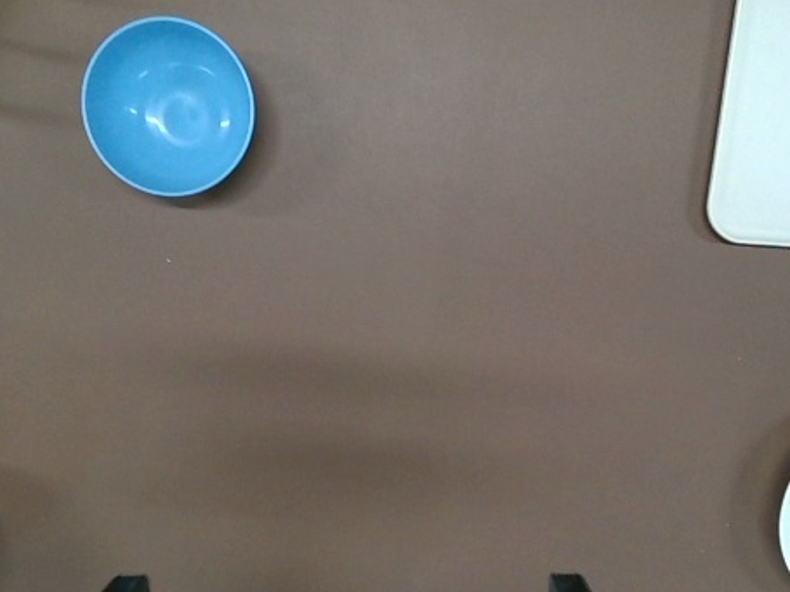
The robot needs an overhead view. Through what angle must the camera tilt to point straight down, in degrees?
8
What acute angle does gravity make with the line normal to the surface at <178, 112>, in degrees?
7
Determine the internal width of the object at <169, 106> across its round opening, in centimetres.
12
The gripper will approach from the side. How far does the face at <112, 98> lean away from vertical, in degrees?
44
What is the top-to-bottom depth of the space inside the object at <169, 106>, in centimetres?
4
